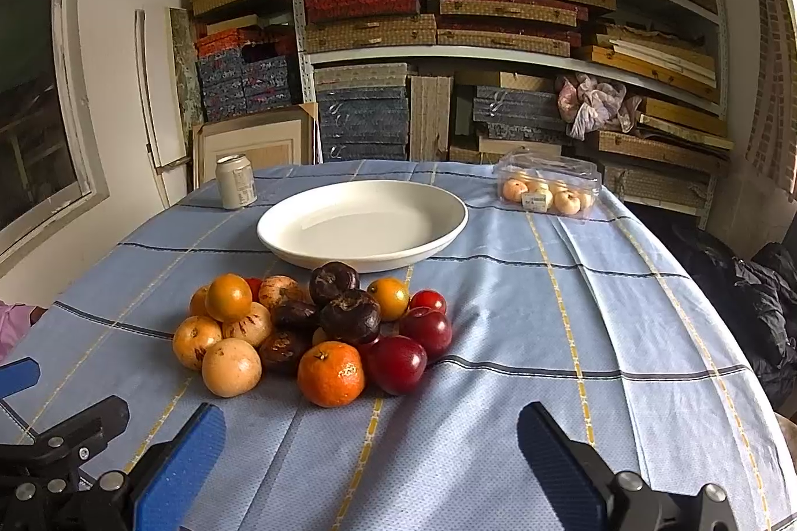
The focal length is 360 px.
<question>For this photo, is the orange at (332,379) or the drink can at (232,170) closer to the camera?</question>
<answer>The orange.</answer>
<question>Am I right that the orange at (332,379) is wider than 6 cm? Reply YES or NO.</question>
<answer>NO.</answer>
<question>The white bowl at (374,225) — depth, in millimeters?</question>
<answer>Approx. 461 mm.</answer>
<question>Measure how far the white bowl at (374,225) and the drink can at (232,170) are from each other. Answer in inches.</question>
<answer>Approx. 10.9 in.</answer>
